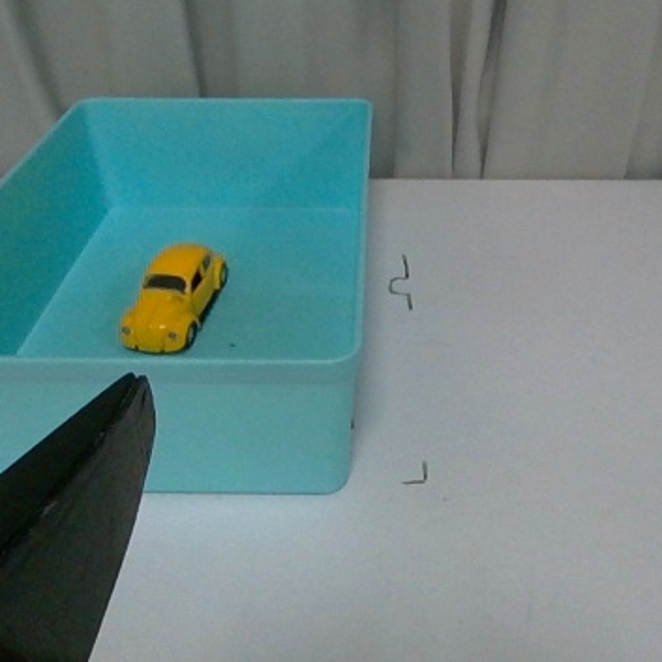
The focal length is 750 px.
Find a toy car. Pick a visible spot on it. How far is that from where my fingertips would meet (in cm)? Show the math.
Where the fingertips would meet: at (442, 380), depth ≈ 10.2 cm
Toy car: at (186, 272), depth ≈ 47.8 cm
Ahead = object depth - fingertip depth = 47.8 - 10.2 = 37.6 cm
Right of the fingertips ≈ -13.0 cm
Down from the fingertips ≈ 1.1 cm
Straight-line distance = √(ahead² + right² + down²) = √(37.6² + (-13.0)² + 1.1²) = 39.8 cm
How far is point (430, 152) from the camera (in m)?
0.635
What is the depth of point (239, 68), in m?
0.612
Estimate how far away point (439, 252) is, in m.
0.603
